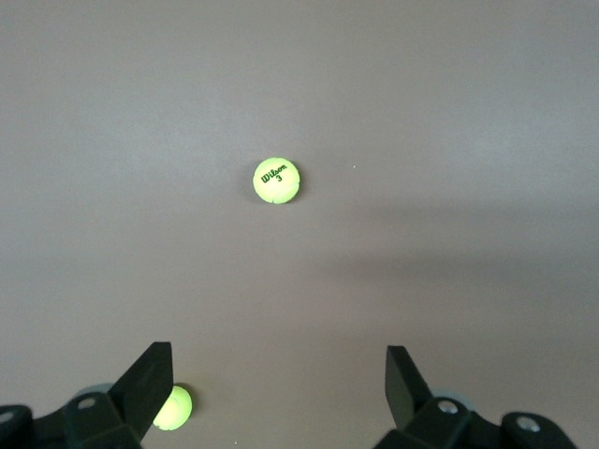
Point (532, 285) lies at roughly 601 mm from the camera.
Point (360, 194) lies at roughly 583 mm from the camera.
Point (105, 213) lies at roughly 592 mm from the camera.
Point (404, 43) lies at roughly 548 mm from the camera.
